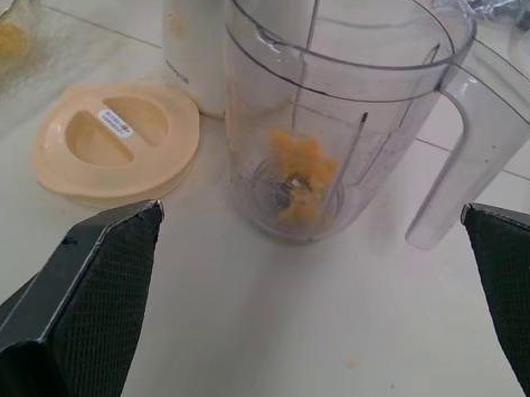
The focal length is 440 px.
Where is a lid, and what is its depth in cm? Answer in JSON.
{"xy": [116, 144], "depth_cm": 34.6}
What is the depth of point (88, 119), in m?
0.357
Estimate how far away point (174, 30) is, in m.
0.347
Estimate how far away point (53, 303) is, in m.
0.059
